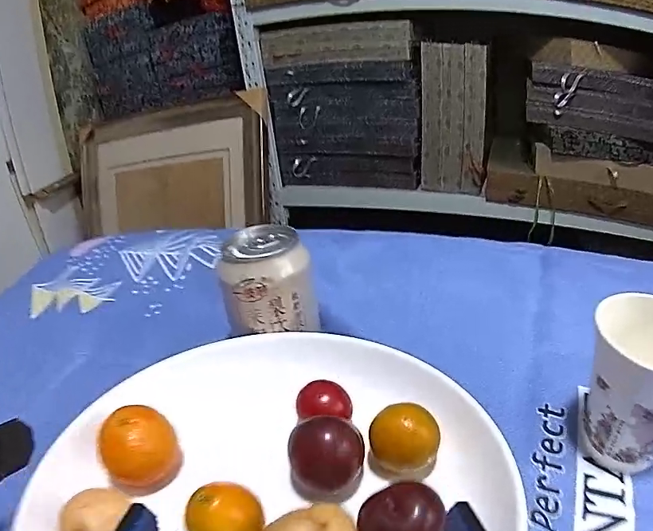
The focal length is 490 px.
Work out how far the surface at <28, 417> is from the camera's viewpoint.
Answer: around 0.322 meters
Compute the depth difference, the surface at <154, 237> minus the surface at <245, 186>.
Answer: around -0.696 meters
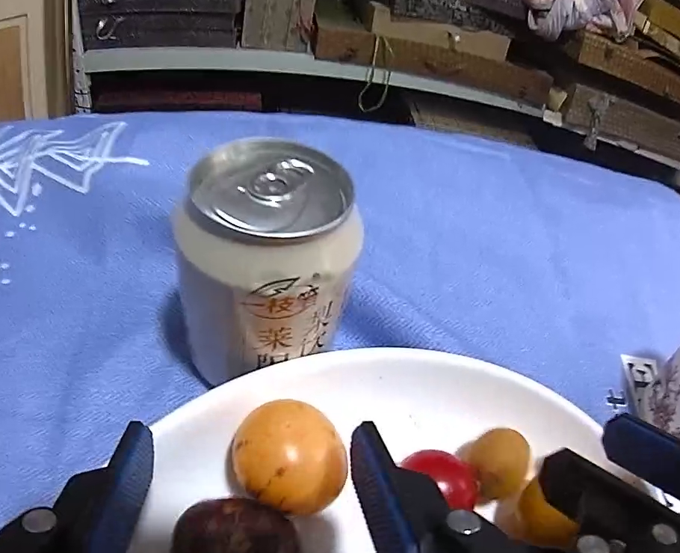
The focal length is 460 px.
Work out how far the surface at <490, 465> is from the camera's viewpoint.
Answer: around 0.154 meters
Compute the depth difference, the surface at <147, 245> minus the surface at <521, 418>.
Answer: around 0.047 meters
